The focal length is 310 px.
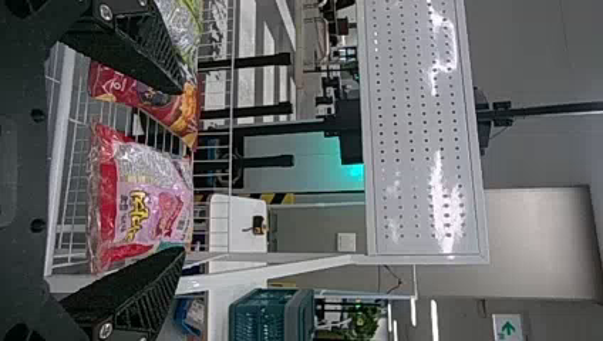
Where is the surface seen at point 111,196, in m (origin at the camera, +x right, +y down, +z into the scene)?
(-0.224, 0.032, 0.353)

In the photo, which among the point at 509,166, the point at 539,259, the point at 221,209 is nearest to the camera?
the point at 221,209

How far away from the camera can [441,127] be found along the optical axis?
52.8 cm

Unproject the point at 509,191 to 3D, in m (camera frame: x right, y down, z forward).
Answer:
(1.321, 0.143, 1.988)

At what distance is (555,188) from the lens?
194.3 cm

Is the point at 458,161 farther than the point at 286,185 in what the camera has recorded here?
No

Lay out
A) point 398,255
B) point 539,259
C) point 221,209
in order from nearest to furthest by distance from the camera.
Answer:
point 398,255 → point 221,209 → point 539,259

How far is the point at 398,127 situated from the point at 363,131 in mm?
62

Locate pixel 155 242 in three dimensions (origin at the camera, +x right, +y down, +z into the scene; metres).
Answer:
(-0.212, 0.103, 0.433)

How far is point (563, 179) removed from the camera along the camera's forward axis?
2.115 meters

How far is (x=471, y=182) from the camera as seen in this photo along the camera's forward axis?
50.6 centimetres

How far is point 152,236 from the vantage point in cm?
42.0

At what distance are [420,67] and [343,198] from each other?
1.684 m

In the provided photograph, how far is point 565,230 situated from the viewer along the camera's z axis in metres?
1.885

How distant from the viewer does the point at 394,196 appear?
522 mm

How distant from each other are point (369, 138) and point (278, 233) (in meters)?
1.785

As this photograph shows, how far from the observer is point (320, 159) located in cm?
218.5

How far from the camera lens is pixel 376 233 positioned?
0.517 meters

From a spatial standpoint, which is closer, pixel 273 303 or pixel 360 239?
pixel 273 303

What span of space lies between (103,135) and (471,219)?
540 millimetres

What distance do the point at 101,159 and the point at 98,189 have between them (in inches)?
1.39

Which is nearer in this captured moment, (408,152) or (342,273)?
(408,152)

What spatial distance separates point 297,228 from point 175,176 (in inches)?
69.75
